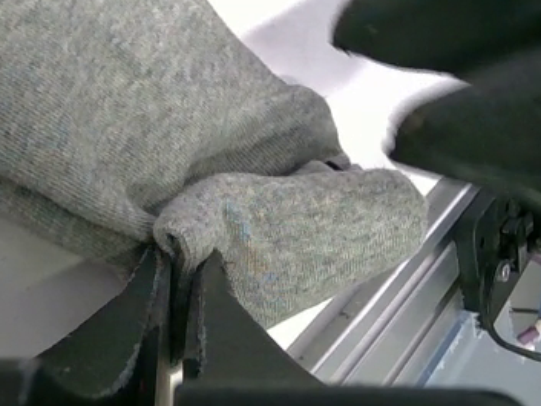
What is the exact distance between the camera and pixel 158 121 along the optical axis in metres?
0.149

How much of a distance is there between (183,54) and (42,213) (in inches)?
2.24

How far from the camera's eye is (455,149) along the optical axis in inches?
4.34

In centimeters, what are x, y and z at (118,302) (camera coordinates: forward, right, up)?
(10.3, -2.7, -1.7)

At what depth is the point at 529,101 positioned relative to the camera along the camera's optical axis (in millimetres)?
105

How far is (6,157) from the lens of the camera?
11.6 centimetres

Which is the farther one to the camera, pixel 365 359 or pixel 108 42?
pixel 365 359

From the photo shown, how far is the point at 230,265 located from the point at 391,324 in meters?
0.144

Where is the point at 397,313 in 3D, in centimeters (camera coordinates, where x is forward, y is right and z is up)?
(27.6, 5.6, -4.9)

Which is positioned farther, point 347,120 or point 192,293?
point 347,120

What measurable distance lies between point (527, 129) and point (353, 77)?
131mm

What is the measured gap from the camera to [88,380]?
0.228 feet

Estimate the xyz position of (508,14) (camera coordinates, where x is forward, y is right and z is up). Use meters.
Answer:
(0.145, 0.055, 0.044)

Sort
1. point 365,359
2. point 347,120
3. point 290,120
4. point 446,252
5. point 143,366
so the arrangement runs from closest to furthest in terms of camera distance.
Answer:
point 143,366 < point 290,120 < point 347,120 < point 365,359 < point 446,252

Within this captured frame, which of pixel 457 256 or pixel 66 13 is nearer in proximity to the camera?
pixel 66 13

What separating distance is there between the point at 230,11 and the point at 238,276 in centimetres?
8.1

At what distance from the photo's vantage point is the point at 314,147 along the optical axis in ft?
0.611

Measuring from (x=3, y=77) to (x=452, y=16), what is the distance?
0.331ft

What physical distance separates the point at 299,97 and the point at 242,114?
2.2cm

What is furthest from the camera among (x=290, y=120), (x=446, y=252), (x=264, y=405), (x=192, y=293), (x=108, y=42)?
(x=446, y=252)

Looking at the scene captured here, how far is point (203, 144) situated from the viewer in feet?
0.519

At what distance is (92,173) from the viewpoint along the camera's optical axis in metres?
0.131

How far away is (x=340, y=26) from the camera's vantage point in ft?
0.452
